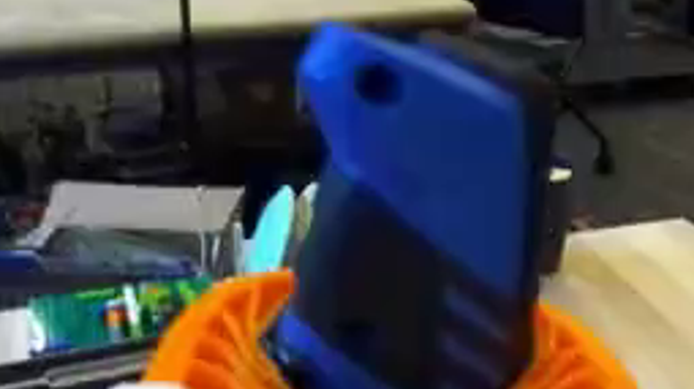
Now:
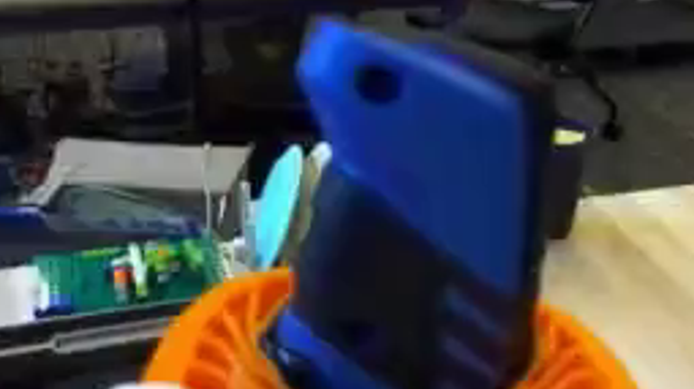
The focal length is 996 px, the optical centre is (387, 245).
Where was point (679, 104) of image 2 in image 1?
[670, 138]
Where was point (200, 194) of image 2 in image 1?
[193, 235]
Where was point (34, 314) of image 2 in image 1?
[29, 353]
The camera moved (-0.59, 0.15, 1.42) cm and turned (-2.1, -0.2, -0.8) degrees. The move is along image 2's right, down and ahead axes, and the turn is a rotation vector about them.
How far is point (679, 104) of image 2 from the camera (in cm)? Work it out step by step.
In image 1: (670, 138)
Lens distortion: small
Corrected for the turn = (670, 138) rotated by (2.1, 0.2, 0.8) degrees = (677, 105)
Parallax in x = 677 - 679 = -2 px, too small to triangulate
Depth ≈ 399.0 cm
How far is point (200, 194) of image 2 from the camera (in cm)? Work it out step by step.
In image 1: (193, 235)
Lens distortion: small
Corrected for the turn = (193, 235) rotated by (2.1, 0.2, 0.8) degrees = (197, 196)
Parallax in x = 197 - 200 = -3 px, too small to triangulate
Depth ≈ 113.1 cm
